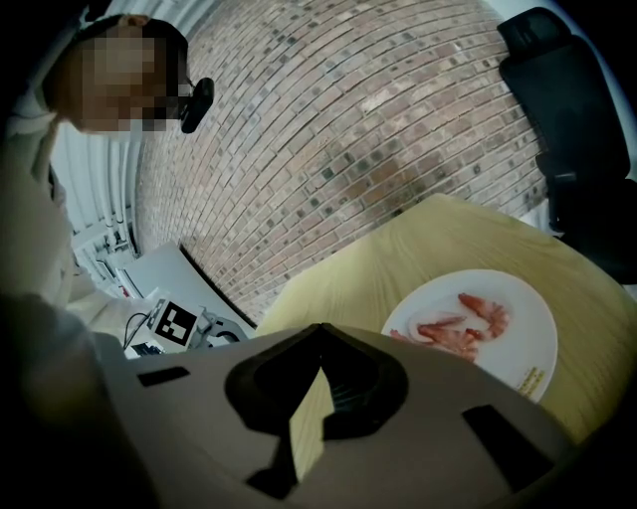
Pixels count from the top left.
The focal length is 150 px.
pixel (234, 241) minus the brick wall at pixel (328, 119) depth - 413 mm
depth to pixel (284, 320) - 335 mm
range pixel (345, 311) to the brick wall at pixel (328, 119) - 634 mm
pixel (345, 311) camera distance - 227 mm
